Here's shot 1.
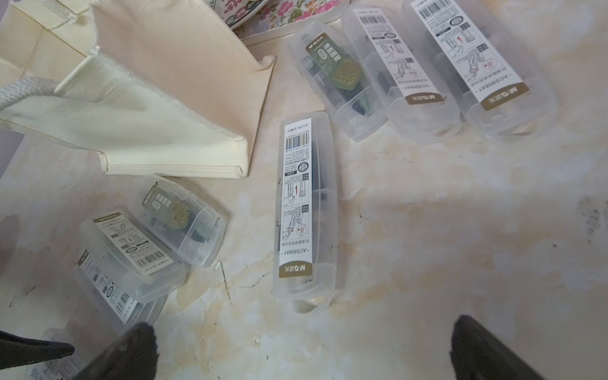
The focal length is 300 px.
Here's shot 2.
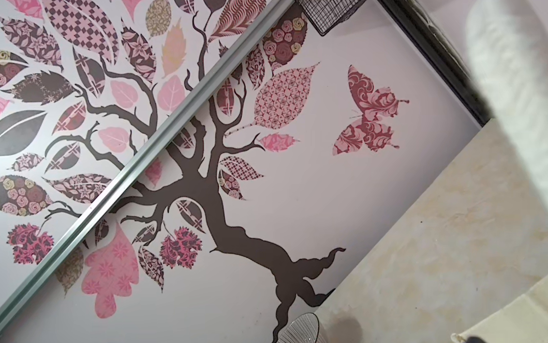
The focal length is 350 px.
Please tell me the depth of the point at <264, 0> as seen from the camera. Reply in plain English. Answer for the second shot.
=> Approximately 67.6 centimeters.
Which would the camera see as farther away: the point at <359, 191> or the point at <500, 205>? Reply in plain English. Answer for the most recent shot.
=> That would be the point at <359, 191>.
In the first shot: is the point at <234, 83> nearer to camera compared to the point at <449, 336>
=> No.
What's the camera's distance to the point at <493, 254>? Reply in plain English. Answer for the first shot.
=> 16.8 centimeters or so.
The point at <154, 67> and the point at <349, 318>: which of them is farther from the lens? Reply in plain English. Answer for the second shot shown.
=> I'd go with the point at <154, 67>.
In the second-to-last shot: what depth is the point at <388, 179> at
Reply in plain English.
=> The depth is 21.1 centimeters.
